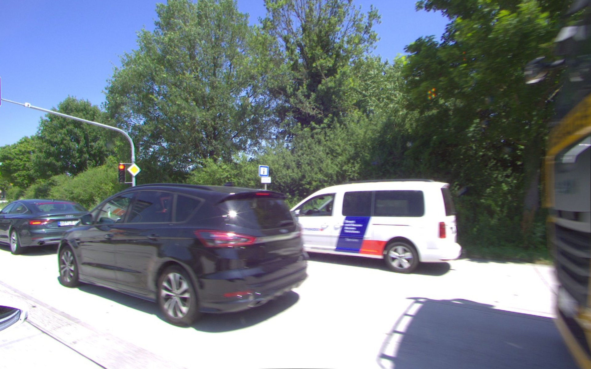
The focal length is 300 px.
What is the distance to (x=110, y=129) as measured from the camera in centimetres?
1984

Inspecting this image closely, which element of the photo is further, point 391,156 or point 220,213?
point 391,156

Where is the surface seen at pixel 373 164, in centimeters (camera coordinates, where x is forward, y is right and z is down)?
(1361, 351, -110)

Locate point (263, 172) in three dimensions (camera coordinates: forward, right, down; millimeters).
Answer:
(12337, -1320, -694)

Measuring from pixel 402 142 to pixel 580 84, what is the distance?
11711 mm

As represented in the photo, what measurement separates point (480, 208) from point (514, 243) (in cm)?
222

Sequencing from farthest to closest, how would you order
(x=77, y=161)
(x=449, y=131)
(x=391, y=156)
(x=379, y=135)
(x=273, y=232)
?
(x=77, y=161) → (x=379, y=135) → (x=391, y=156) → (x=449, y=131) → (x=273, y=232)

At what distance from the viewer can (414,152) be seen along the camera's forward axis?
1270cm

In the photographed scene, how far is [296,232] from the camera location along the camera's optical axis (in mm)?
3925

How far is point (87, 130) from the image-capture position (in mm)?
37498

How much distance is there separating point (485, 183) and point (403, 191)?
7.11 meters

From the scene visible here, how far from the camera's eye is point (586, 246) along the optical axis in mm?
2224

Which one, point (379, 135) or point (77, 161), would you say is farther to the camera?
point (77, 161)

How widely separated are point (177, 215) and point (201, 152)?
19288 mm

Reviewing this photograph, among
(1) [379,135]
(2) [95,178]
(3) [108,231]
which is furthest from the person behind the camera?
(2) [95,178]

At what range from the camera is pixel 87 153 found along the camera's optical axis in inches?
1502

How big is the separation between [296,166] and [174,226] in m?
12.1

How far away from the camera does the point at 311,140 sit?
16.1 metres

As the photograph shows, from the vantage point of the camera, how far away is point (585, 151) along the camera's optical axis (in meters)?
1.91

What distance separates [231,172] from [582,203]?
679 inches

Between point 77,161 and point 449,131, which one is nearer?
point 449,131

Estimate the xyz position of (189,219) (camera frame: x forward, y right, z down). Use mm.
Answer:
(3571, -1254, 333)

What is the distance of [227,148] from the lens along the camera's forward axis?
21.2 meters
